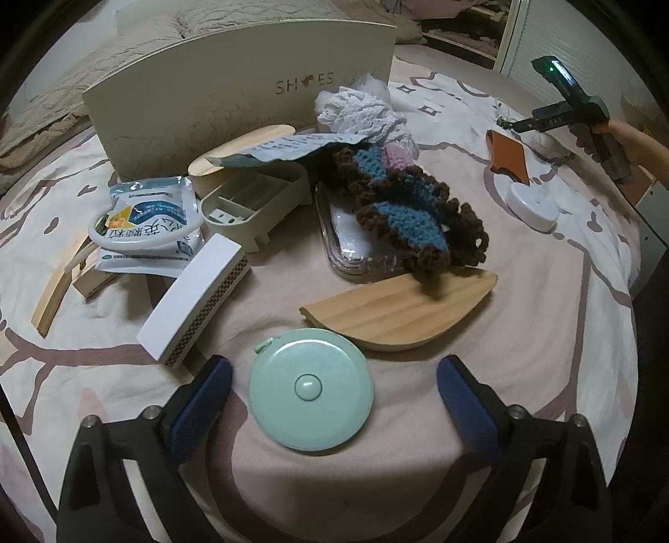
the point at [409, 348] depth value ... 0.10 m.
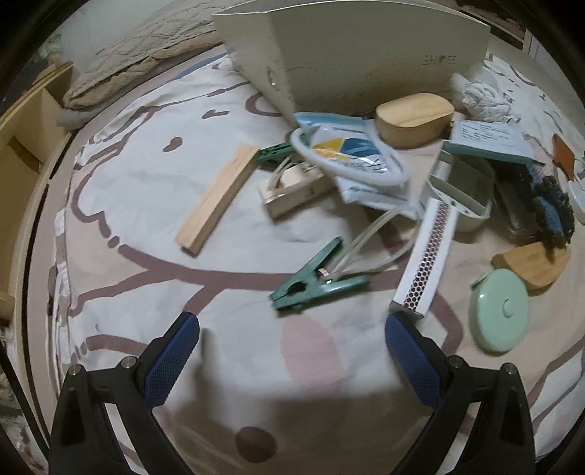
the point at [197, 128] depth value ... 0.21 m.
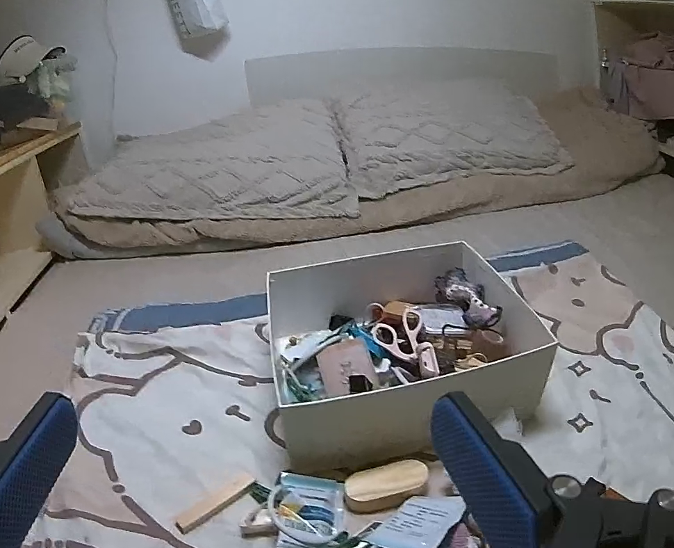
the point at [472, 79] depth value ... 1.24 m.
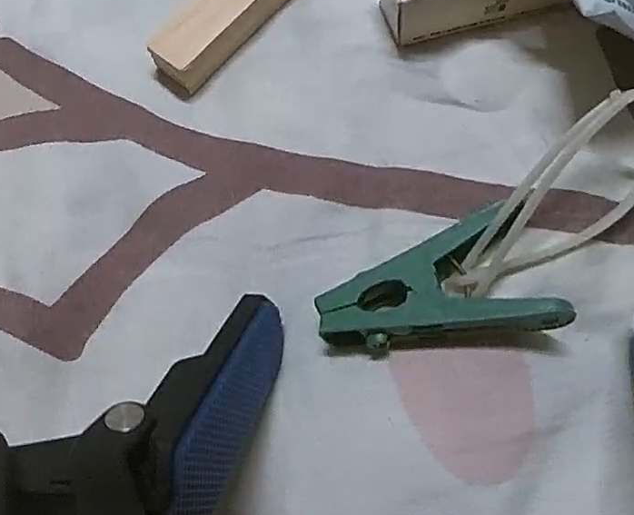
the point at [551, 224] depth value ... 0.12 m.
